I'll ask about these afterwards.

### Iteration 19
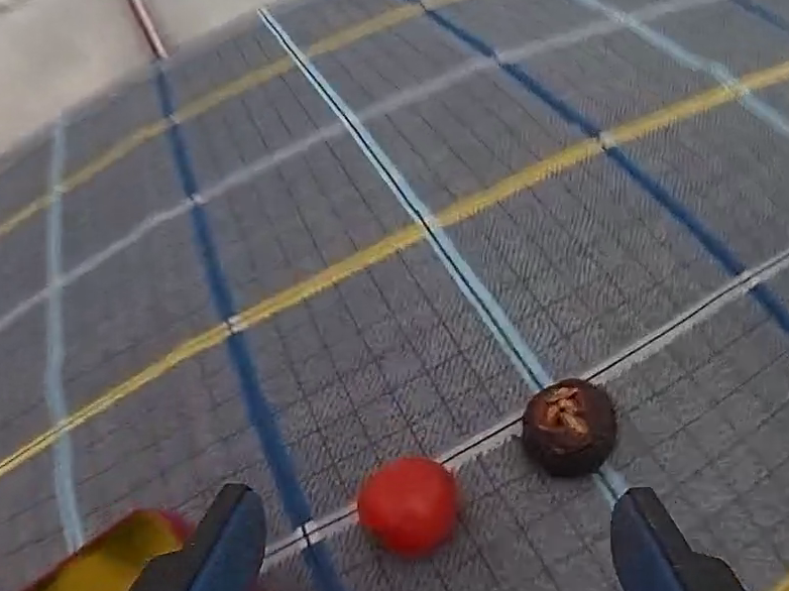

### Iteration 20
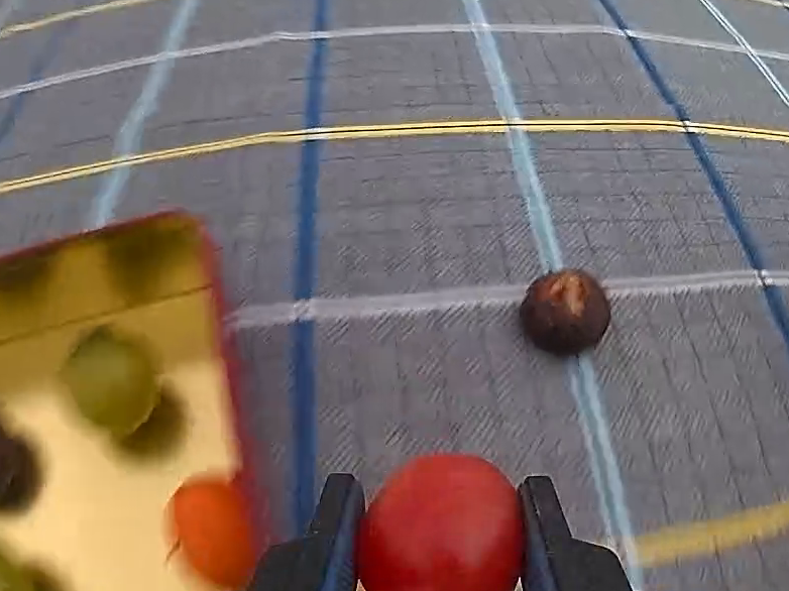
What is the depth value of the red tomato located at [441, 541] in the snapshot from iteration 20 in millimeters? 99mm.
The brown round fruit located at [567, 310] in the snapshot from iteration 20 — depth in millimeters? 225mm.
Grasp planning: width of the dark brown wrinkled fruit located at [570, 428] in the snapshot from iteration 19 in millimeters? 34mm.
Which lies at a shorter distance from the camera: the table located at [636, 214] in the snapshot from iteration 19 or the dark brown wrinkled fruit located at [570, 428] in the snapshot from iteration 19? The dark brown wrinkled fruit.
